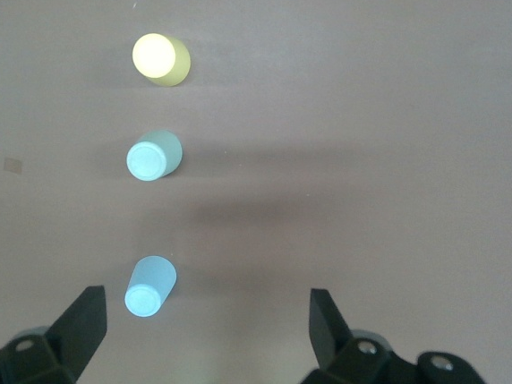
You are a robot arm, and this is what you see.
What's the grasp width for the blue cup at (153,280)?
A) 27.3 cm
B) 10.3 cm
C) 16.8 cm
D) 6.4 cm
D) 6.4 cm
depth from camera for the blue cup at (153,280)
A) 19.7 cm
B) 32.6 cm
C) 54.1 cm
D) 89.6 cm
C) 54.1 cm
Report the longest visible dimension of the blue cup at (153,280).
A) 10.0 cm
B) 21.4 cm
A) 10.0 cm
